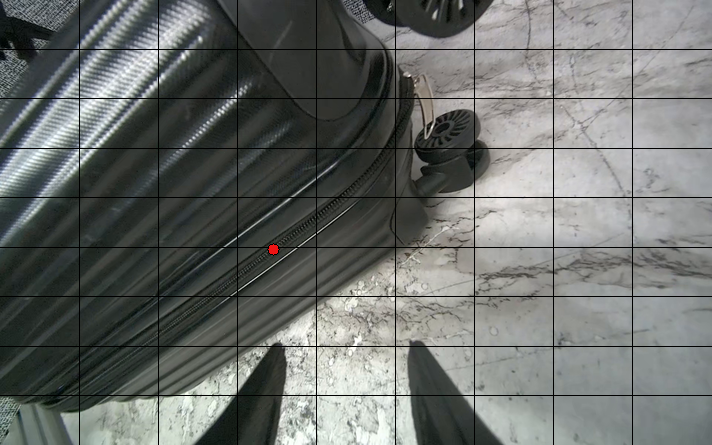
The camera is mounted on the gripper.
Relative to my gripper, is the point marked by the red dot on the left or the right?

For the point marked by the red dot, it's left.

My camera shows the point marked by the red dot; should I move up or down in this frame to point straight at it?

Up in the wrist-cam view.

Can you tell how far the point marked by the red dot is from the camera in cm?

Estimated at 13.9 cm.

